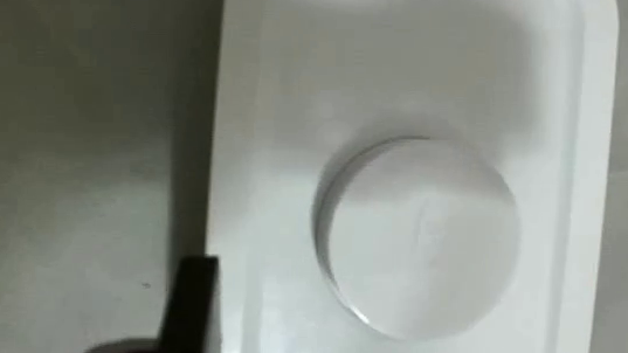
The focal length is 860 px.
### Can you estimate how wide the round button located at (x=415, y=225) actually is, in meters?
about 0.052 meters

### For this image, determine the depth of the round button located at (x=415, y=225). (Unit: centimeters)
about 21.3 centimeters

